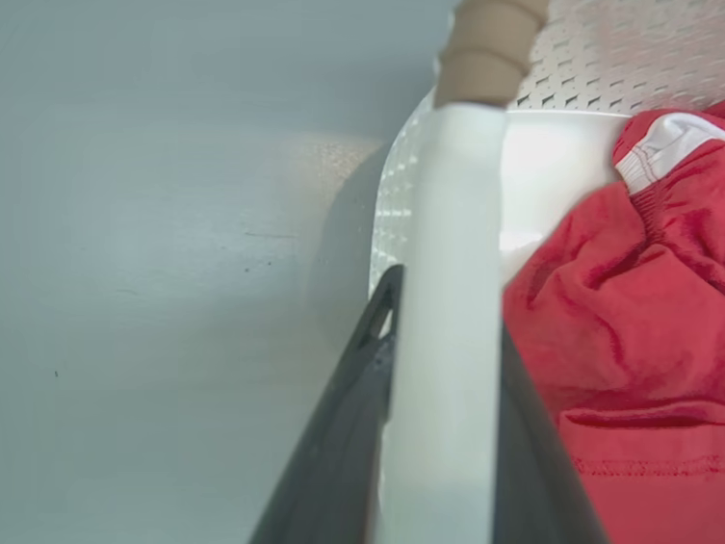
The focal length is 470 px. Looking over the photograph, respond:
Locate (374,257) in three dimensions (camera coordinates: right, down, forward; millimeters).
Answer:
(5, -6, 197)

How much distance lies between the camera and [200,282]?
0.197m

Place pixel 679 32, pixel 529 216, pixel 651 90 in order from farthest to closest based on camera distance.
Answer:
pixel 529 216, pixel 651 90, pixel 679 32

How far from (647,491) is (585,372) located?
4.5cm

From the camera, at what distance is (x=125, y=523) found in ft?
0.673

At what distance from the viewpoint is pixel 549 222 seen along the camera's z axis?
0.198m

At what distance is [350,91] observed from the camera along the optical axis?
0.639 feet

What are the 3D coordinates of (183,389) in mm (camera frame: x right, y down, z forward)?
(-70, 47, 202)

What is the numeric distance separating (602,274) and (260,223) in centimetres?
13.9

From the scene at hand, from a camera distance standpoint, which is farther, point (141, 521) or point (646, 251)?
point (141, 521)

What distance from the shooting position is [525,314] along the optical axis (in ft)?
0.621

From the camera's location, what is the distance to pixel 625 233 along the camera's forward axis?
7.14 inches

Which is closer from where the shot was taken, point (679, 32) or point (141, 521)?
point (679, 32)

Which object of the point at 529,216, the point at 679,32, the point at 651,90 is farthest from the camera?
the point at 529,216

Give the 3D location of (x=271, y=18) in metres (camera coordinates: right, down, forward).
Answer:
(-0.037, -0.101, 0.186)

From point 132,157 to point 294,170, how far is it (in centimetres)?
6.0

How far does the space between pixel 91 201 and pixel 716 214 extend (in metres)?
0.236

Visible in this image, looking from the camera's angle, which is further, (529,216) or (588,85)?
(529,216)

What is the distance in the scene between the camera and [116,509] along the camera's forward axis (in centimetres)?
20.4

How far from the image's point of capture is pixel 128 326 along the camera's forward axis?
195 mm

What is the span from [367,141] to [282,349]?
3.71 inches

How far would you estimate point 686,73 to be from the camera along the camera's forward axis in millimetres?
151

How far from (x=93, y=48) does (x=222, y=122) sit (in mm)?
52
